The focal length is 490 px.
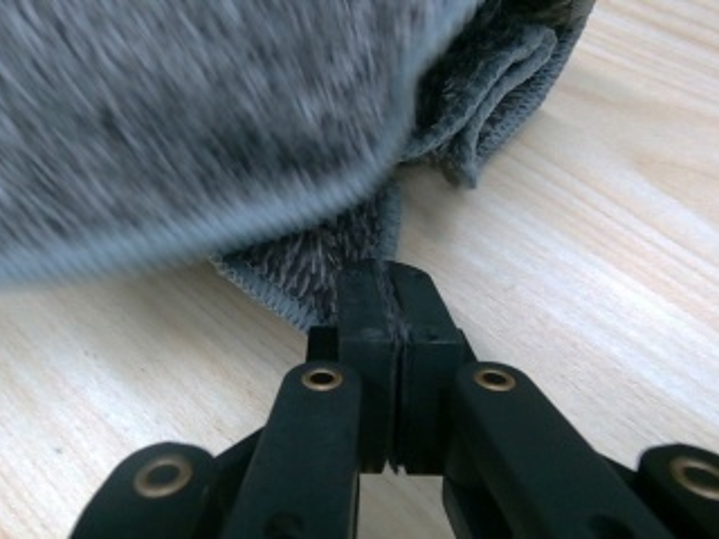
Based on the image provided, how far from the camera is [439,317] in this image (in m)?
0.08

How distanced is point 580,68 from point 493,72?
6.5cm

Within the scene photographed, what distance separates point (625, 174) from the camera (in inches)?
5.22

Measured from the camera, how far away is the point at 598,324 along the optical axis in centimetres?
11.6

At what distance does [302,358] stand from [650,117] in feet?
0.39

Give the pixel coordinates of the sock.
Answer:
(198,124)

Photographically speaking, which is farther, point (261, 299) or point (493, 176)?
point (493, 176)

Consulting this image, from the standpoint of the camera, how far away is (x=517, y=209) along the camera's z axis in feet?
0.42

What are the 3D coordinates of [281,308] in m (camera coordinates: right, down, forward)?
(-0.015, 0.008, 0.096)

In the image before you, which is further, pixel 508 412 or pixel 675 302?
pixel 675 302

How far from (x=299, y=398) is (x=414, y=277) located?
3.6cm

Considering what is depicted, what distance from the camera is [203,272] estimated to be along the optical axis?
12.1cm

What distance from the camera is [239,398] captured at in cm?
10.9

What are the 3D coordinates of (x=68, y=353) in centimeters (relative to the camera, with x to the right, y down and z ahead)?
(-6.9, 2.0, 11.3)

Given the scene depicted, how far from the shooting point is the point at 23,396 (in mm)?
108

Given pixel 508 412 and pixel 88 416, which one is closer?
pixel 508 412

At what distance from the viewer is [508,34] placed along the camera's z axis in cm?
10.1
